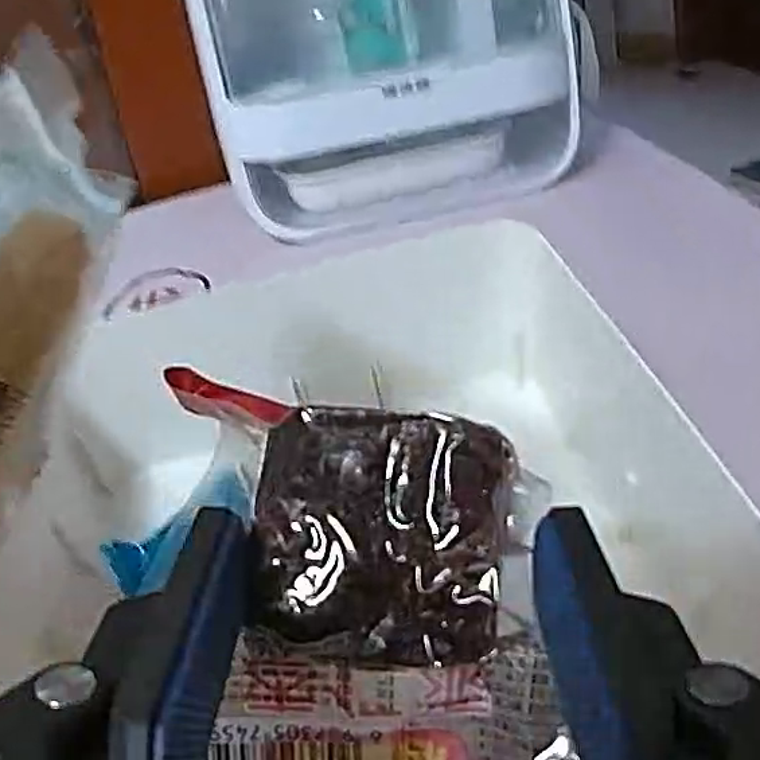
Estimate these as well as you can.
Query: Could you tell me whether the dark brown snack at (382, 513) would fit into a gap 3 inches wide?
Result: yes
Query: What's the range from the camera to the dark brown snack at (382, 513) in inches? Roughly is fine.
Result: 4 inches
